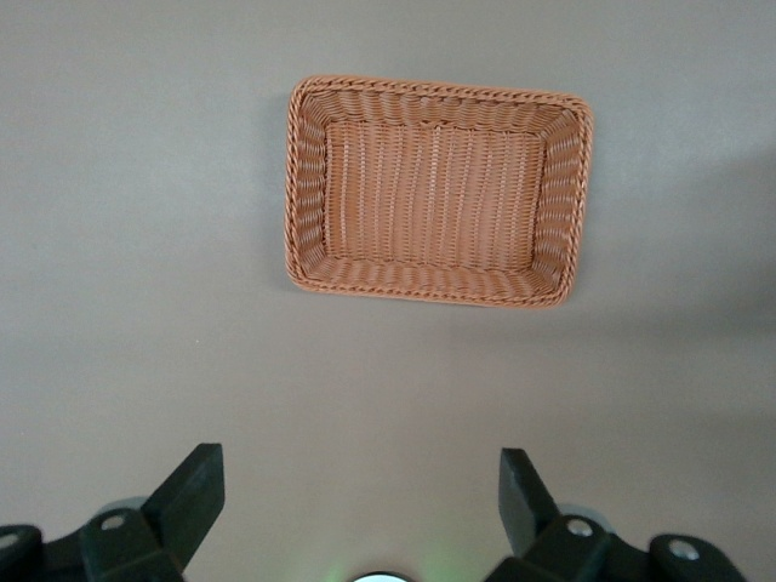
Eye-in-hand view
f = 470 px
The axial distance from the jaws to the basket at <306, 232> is 42 centimeters.
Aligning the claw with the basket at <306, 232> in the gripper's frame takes 9 centimeters left and 10 centimeters up.
